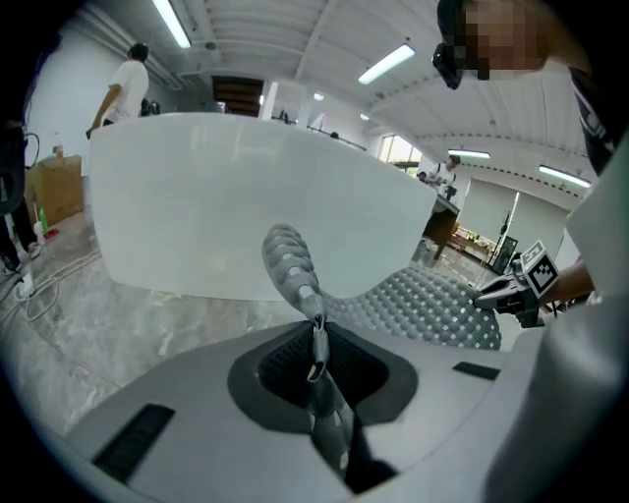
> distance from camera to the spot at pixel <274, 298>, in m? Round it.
0.52
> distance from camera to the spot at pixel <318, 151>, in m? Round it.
0.35
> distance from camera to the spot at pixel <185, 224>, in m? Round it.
0.33
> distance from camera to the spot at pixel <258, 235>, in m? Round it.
0.41
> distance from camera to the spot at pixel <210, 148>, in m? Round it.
0.27
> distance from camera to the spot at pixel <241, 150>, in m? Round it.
0.30
